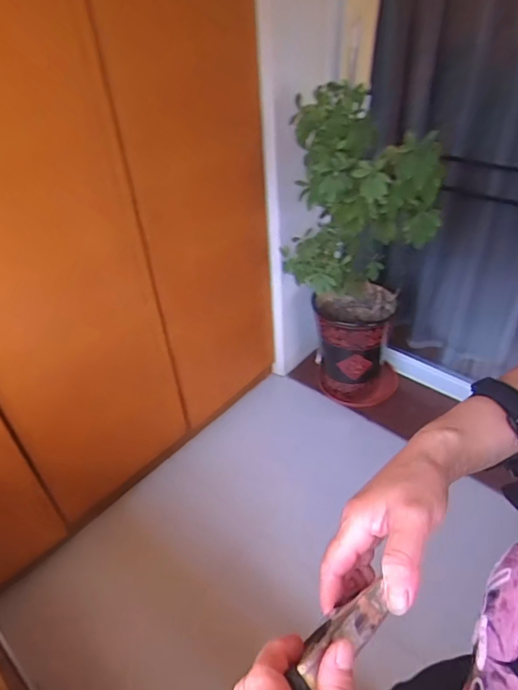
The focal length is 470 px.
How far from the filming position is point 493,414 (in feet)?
1.203

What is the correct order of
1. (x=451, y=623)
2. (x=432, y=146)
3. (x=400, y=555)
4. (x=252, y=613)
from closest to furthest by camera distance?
(x=400, y=555) < (x=451, y=623) < (x=432, y=146) < (x=252, y=613)

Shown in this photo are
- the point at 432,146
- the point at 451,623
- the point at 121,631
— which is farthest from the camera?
the point at 121,631

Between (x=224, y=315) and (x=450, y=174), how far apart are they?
78.1 cm

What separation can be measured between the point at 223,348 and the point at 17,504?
0.757 metres

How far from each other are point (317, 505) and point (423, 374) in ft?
2.054

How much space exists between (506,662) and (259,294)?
1.378 meters

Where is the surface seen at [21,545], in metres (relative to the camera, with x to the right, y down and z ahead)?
(-0.631, 0.532, 1.253)

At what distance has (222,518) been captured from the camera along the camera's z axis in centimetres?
154.4

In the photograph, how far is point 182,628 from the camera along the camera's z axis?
132.3 centimetres

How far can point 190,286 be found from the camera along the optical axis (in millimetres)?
1479

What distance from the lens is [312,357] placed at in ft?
6.277

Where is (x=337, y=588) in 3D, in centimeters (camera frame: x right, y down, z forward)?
(5.3, 16.4, 31.9)

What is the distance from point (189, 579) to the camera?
1411 millimetres

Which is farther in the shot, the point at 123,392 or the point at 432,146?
the point at 123,392

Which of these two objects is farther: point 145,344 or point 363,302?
point 363,302

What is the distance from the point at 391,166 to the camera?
1000mm

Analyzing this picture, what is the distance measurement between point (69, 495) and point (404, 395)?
116.0 centimetres

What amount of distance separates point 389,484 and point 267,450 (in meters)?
1.356

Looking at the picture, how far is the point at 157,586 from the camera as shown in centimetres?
137.4

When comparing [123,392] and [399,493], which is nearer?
[399,493]

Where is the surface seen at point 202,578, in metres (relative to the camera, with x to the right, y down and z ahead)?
(-0.170, 0.706, 1.424)

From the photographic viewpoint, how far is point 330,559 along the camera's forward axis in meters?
0.322
